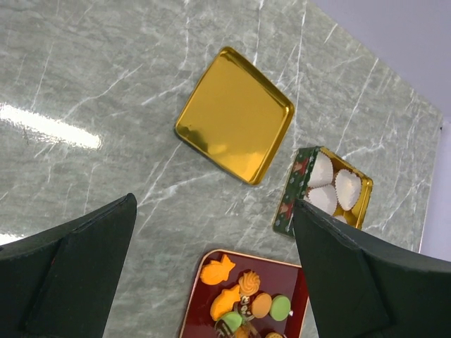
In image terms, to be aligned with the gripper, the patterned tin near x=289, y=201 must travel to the left.
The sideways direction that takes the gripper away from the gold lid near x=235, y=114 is left.
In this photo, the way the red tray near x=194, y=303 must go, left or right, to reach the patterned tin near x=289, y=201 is right.
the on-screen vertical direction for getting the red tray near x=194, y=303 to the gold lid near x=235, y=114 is up
